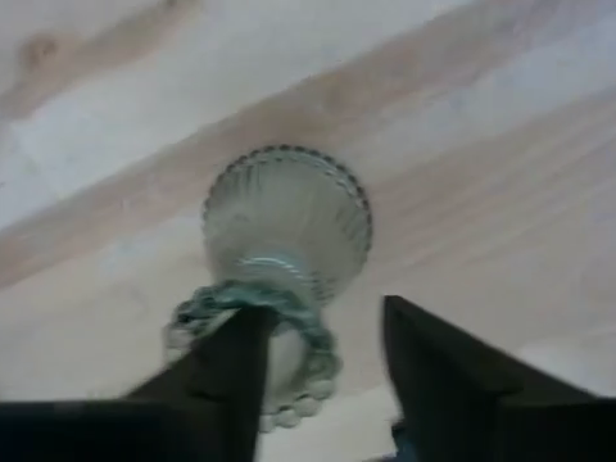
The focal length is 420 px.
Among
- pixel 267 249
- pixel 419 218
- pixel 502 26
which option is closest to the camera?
pixel 267 249

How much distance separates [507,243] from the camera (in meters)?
0.169

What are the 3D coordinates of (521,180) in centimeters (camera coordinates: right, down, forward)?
(7.9, -1.9, 16.0)

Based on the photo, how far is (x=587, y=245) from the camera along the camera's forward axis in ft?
0.551

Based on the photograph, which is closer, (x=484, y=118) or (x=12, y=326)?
(x=484, y=118)

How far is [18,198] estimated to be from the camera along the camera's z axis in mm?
170

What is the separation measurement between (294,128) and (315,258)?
5.4 centimetres

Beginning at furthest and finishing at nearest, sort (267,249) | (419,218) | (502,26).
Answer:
(419,218)
(502,26)
(267,249)

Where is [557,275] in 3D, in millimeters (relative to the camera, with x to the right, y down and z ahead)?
(100, 18, 173)

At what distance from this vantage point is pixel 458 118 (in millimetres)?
153

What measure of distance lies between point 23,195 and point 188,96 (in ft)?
0.283

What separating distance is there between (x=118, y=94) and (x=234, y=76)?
0.045 metres

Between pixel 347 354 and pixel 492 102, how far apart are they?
120 millimetres

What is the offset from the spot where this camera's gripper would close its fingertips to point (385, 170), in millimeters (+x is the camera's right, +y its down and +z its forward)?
(26, -43, 51)

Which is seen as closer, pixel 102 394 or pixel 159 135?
pixel 159 135

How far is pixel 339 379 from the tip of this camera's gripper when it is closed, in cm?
10.1

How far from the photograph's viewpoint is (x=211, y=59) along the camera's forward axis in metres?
0.148

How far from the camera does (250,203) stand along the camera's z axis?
0.139 m

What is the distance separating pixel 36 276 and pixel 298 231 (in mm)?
135

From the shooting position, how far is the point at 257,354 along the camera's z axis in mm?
81

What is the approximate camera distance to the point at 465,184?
16.1 centimetres

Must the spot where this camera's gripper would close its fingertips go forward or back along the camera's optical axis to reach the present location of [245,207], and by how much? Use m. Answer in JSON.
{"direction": "forward", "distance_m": 0.029}

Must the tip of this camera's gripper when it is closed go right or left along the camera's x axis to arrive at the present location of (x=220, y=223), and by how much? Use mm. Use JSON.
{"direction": "left", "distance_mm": 35}

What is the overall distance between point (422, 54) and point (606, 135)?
0.072 m

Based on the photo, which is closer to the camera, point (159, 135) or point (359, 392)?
point (159, 135)

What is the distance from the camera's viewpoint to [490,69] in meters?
0.146

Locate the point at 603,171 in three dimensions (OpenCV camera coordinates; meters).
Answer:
(0.108, -0.022, 0.157)
